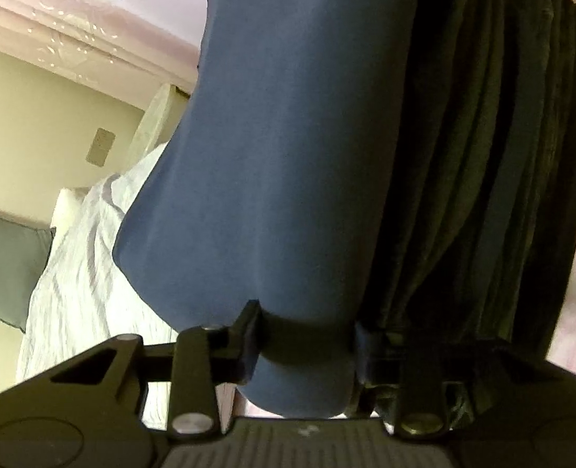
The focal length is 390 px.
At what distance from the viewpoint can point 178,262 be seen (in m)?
0.21

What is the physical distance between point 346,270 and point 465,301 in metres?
0.08

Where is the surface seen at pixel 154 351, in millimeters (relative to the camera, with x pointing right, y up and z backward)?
(-36, -31, -96)

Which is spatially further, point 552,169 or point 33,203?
point 33,203

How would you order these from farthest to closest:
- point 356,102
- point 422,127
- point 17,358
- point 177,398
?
point 17,358
point 422,127
point 356,102
point 177,398

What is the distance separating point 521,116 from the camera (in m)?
0.16

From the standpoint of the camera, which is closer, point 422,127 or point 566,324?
point 422,127

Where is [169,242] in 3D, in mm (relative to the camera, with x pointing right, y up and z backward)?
(-69, -5, -220)

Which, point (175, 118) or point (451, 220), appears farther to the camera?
point (175, 118)

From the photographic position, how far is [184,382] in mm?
77

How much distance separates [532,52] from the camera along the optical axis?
16.8 cm

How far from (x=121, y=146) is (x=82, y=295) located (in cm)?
94.7

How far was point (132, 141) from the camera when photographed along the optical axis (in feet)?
5.04

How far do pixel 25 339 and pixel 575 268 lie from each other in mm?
1314

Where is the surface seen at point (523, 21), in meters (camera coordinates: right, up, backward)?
(0.135, 0.122, -0.170)

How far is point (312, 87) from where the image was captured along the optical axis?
121 mm

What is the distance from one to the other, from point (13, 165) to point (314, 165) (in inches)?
63.21

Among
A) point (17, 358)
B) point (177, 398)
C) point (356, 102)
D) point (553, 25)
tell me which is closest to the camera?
point (177, 398)

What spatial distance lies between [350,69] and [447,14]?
0.191 ft

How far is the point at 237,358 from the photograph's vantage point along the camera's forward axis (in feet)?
0.32

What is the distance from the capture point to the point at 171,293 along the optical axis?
0.21 meters

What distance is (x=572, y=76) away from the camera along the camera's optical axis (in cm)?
20.0

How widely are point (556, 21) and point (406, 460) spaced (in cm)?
27.6
